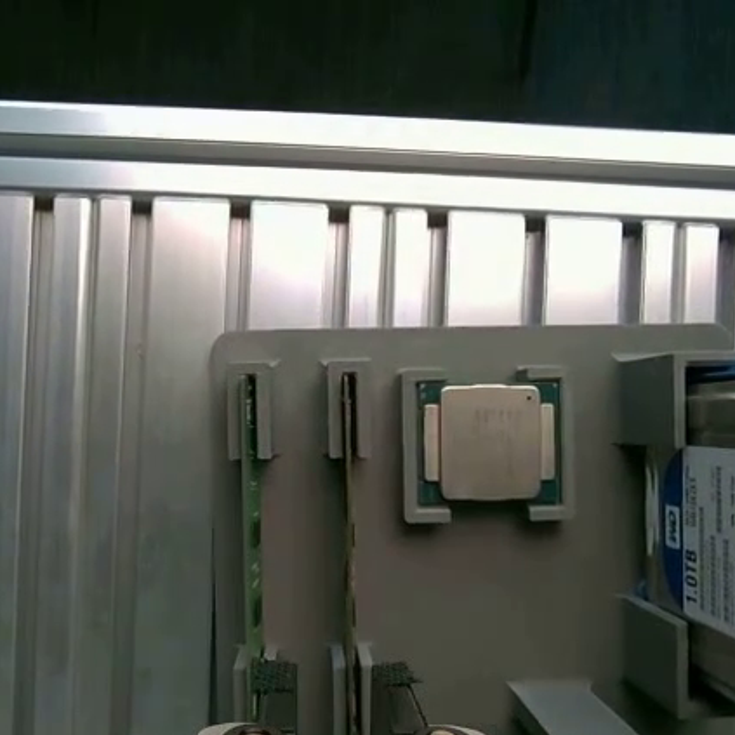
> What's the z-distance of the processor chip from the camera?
~25.4 cm
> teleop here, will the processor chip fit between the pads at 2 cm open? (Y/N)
N
